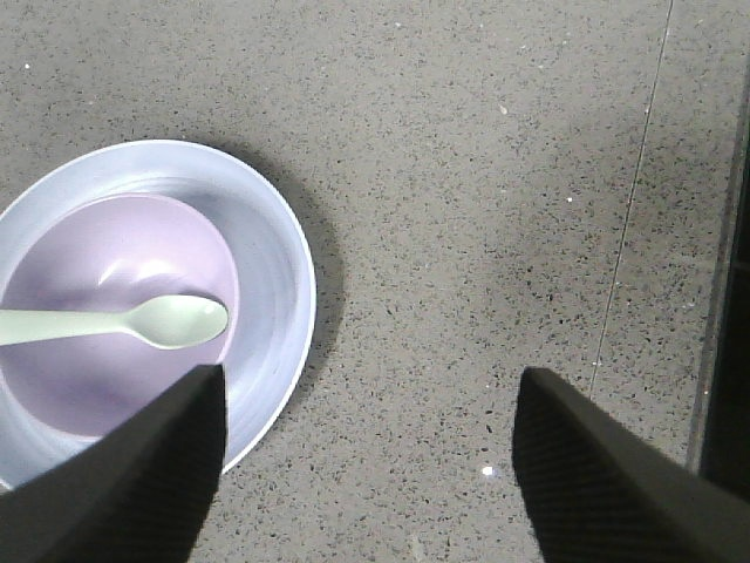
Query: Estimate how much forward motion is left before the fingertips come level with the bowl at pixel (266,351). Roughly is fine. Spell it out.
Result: two hundred four millimetres
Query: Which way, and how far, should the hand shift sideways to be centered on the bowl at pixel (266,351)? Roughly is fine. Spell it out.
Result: left by sixty-three millimetres
